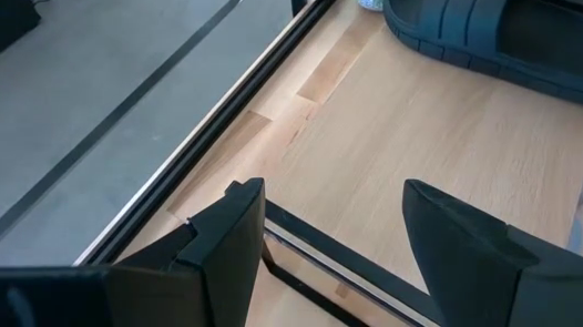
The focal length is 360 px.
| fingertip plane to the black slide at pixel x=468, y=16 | 21.2 centimetres |
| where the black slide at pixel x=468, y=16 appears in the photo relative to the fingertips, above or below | Above |
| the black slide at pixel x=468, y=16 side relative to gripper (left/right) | Right |
